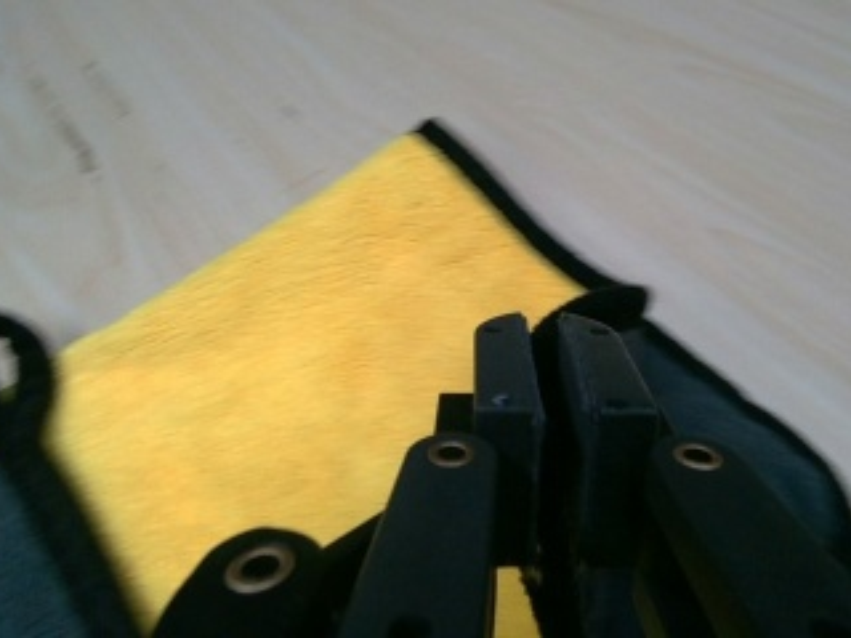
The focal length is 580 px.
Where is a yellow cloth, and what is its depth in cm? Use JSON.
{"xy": [245, 405], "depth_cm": 16.3}
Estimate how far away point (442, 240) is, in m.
0.186
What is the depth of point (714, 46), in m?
0.262
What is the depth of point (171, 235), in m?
0.216
